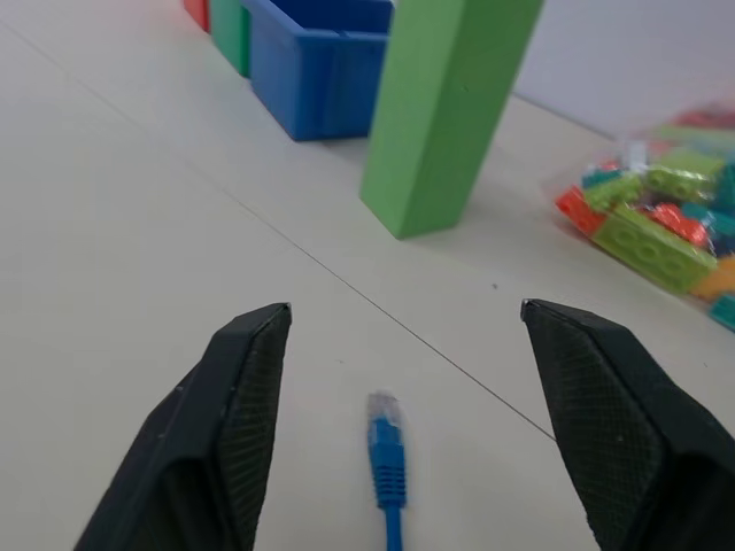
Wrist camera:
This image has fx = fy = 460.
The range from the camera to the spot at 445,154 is 27 centimetres.
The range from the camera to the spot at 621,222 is 32 centimetres.
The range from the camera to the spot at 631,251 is 33 centimetres.
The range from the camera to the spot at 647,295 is 32 centimetres.
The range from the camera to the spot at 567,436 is 8 centimetres.
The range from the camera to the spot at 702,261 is 30 centimetres.
